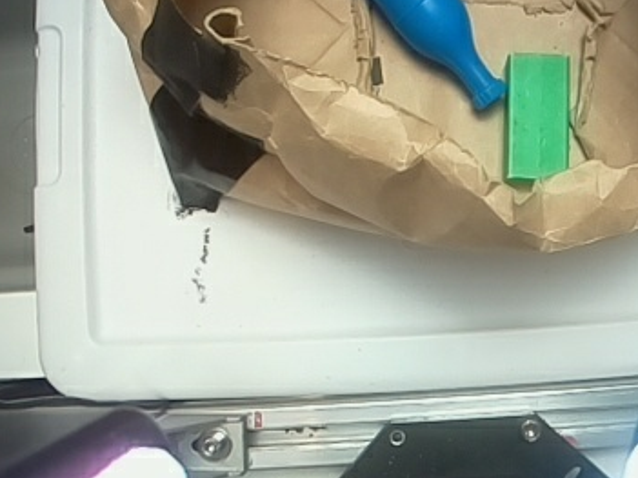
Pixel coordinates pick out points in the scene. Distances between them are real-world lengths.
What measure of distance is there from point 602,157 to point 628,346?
0.300 feet

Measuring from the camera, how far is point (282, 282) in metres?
0.292

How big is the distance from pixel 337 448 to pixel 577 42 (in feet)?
0.756

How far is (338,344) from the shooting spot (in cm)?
28.6

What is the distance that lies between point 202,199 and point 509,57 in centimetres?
16.2

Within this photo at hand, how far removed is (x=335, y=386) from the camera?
0.284 metres

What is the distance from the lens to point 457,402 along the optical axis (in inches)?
10.95

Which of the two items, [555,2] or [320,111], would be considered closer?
[320,111]

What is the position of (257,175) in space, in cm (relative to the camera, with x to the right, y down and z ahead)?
(-2.6, -2.6, 25.2)

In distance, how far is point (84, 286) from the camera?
30.3 centimetres

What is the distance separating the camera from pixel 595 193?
18.1cm

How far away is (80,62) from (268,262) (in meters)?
0.141

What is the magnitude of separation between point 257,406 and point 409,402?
0.073 metres

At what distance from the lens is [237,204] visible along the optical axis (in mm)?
297

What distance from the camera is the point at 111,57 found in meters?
0.311

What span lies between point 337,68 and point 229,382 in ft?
0.531

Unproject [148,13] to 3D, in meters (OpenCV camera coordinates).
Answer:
(-0.058, -0.077, 0.207)

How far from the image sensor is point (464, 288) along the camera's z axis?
0.919 ft

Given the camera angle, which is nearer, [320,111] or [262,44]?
[320,111]

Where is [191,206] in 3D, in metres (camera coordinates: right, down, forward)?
(-0.062, -0.016, 0.299)

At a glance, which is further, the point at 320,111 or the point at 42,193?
the point at 42,193
